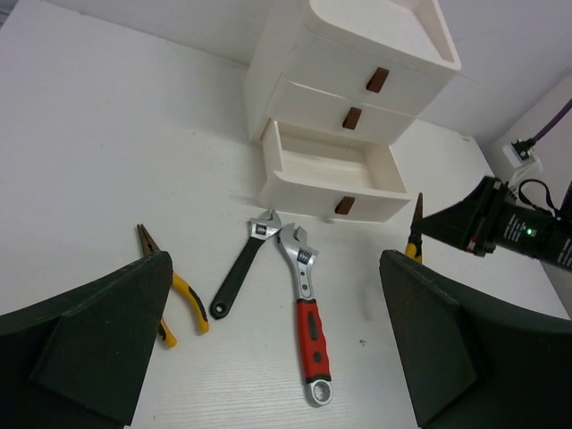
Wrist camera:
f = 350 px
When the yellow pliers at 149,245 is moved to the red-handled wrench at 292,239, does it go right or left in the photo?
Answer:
right
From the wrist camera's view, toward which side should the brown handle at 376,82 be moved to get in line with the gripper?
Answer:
left
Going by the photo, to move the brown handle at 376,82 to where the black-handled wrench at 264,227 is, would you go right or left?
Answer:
left
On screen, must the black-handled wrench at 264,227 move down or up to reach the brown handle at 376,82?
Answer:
up
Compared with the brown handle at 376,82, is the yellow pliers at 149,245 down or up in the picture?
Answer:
down
